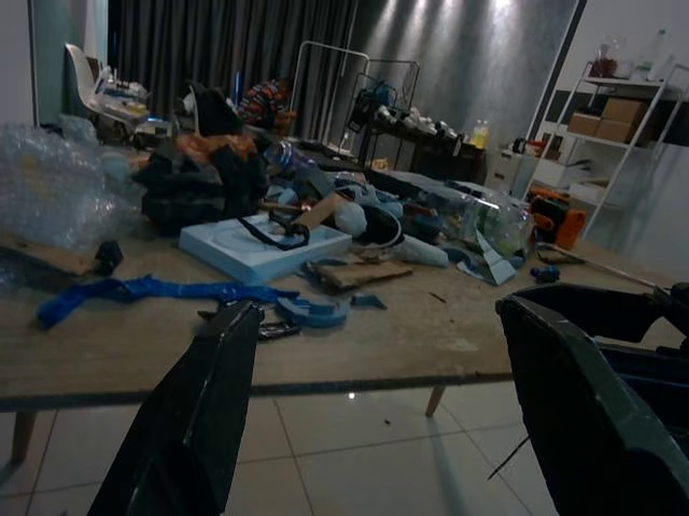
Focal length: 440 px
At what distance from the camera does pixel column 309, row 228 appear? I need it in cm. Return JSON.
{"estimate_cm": 53}
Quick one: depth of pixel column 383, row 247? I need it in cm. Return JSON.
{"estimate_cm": 58}
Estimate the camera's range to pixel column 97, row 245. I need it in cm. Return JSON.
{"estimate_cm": 38}
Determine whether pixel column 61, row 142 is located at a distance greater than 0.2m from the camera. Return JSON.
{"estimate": true}
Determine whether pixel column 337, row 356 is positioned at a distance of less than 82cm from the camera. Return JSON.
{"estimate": true}
